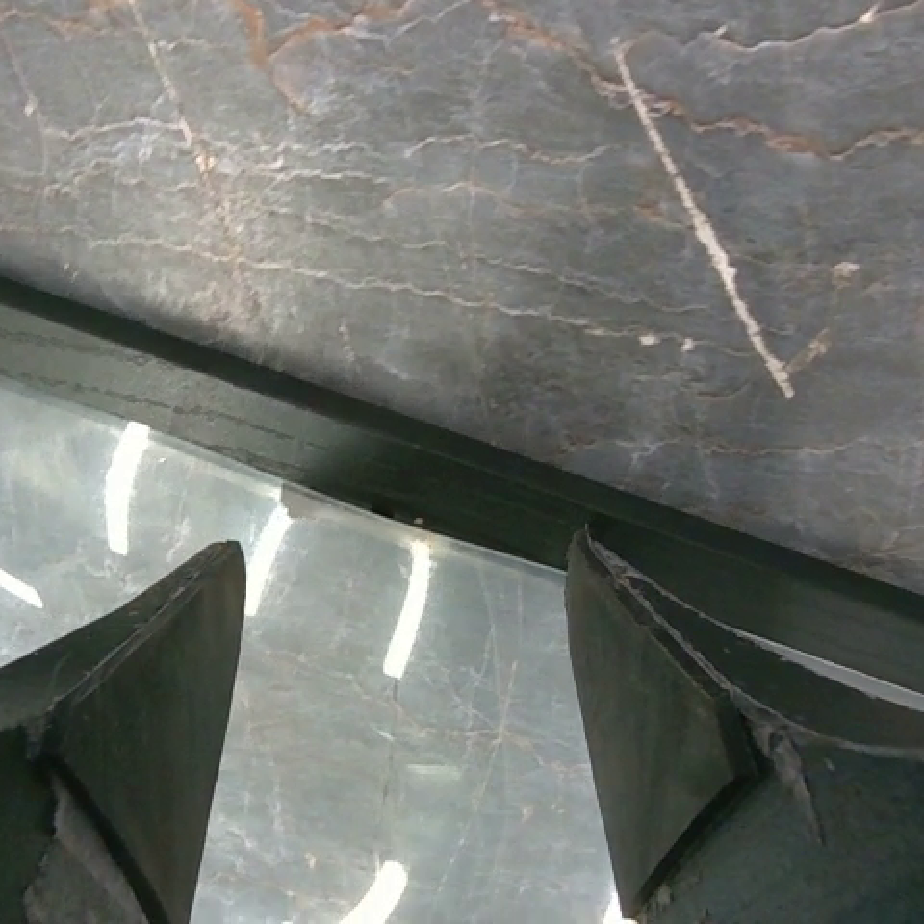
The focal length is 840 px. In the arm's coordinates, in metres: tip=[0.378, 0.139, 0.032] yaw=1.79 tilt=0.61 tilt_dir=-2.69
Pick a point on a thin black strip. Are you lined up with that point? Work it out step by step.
Thin black strip: at (407, 470)
Spot straight below the gripper: (420, 516)
Offset right in the image: about -0.002 m
Offset up in the image: about 0.010 m
Image right, in the arm's axes = (cos(yaw), sin(yaw)) = (cos(1.79), sin(1.79)) = (-0.217, 0.976)
Image up, in the arm's axes = (-sin(yaw), cos(yaw)) = (-0.976, -0.217)
Move = offset right * image right + offset up * image up = -0.002 * (-0.217, 0.976) + 0.010 * (-0.976, -0.217) = (-0.009, -0.004) m
Goal = tip + move = (0.378, 0.139) + (-0.009, -0.004) = (0.369, 0.135) m
Distance to move = sqrt((-0.009)^2 + (-0.004)^2) = 0.010 m
Lined up (within 0.02 m)? 0.010 < 0.02, so yes
